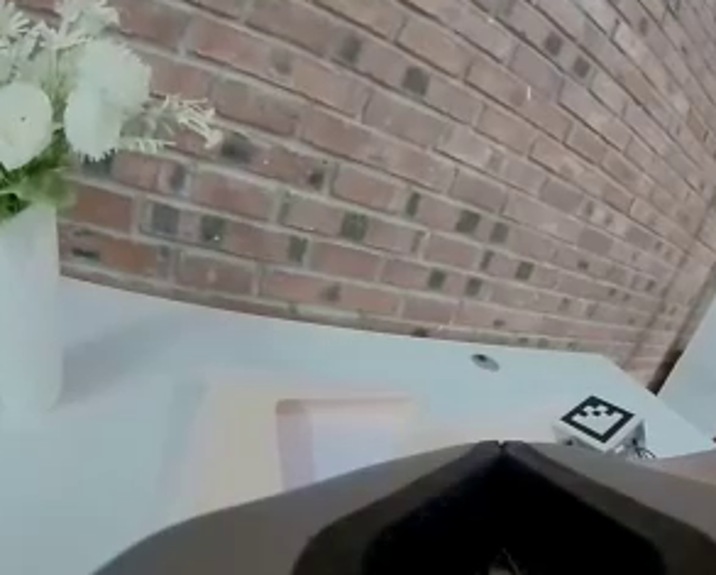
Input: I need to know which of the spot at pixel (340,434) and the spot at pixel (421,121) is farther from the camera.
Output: spot at pixel (421,121)
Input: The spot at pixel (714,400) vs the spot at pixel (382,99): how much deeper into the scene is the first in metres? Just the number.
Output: 0.370
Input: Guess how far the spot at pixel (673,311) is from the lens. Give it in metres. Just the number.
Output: 0.994
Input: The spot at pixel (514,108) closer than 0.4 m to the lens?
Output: no
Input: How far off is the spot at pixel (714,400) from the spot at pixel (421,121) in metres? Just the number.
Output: 1.383
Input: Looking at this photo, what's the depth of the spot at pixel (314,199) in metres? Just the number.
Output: 0.560
